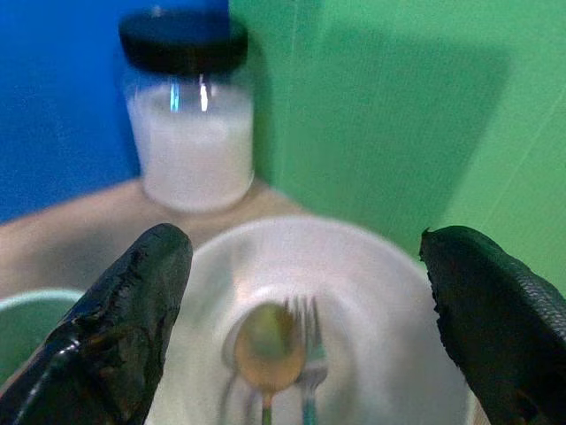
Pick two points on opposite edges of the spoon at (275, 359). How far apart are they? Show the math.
Physical size ≈ 3.8 cm
Endpoints: (241, 375), (303, 347)
Size in the image = √((303 − 241)² + (375 − 347)²) = 68 px
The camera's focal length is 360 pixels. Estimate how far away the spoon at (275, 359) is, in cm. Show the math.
Distance from the camera = focal length × physical size / size in the image = 360 × 3.8 / 68 = 20.1 cm
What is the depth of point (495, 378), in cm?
7.0
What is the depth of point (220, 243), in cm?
19.8
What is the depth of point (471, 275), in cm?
7.7
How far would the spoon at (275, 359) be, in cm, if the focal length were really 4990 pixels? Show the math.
Distance from the camera = focal length × physical size / size in the image = 4990 × 3.8 / 68 = 278.9 cm
